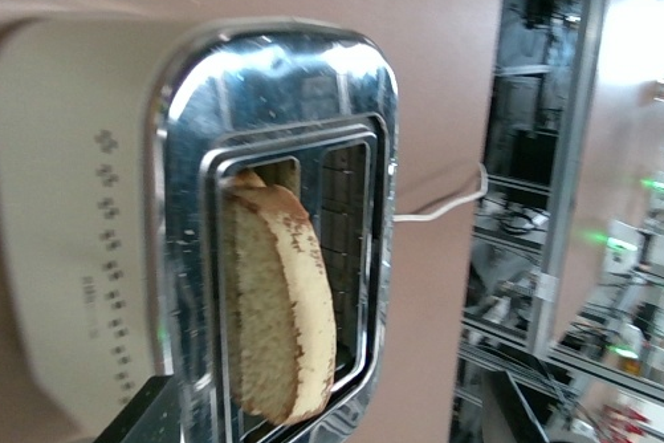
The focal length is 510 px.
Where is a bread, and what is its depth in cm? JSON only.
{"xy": [277, 312], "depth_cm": 20.7}
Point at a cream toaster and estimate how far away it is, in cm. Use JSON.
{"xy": [73, 219], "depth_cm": 21.6}
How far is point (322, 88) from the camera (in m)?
0.226
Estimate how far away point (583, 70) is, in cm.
129.3
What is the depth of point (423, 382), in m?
0.822
